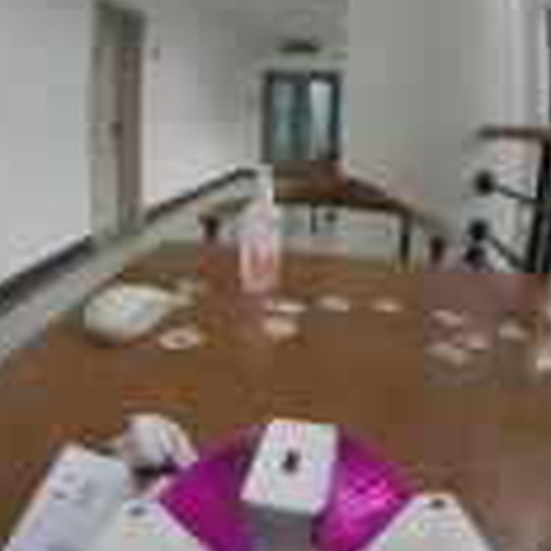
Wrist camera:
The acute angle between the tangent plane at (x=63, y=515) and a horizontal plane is 1 deg.
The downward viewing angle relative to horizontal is 21 deg.
